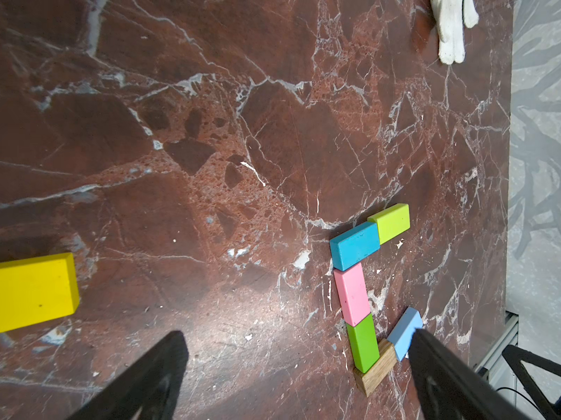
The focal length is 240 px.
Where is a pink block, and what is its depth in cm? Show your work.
Position in the image: (349, 279)
Edges: (347, 269), (358, 323)
Size in pixels = √((358 − 347)² + (323 − 269)²) = 55 px
Actual size ≈ 6.0 cm
Distance = focal length × actual size ÷ size in pixels = 240 × 6.0 ÷ 55 = 26.2 cm
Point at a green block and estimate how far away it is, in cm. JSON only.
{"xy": [361, 333], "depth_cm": 26.2}
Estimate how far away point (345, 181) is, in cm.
25.4
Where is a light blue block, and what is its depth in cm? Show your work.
Position in the image: (354, 245)
Edges: (347, 231), (362, 259)
Size in pixels = √((362 − 347)² + (259 − 231)²) = 32 px
Actual size ≈ 3.4 cm
Distance = focal length × actual size ÷ size in pixels = 240 × 3.4 ÷ 32 = 25.5 cm
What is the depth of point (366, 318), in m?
0.266
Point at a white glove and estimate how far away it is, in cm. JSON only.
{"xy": [450, 46], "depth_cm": 33.8}
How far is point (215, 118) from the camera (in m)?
0.177
